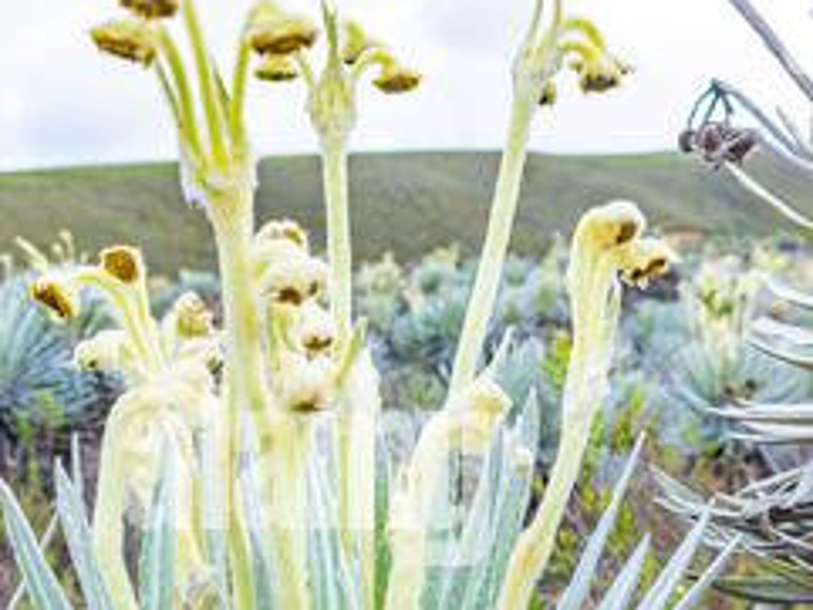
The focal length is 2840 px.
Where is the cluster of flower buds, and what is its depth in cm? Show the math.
Pixel: (298, 318)
Opposite edges: (281, 220), (312, 412)
Size in pixels = sqrt((312 - 281)**2 + (412 - 220)**2) = 194 px
True size ~ 13.9 cm
Distance from the camera = focal length * true size / size in pixels = 2840 * 13.9 / 194 = 203.5 cm
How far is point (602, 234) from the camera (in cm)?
220.7
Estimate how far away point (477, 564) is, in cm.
214.6
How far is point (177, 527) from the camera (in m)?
2.185
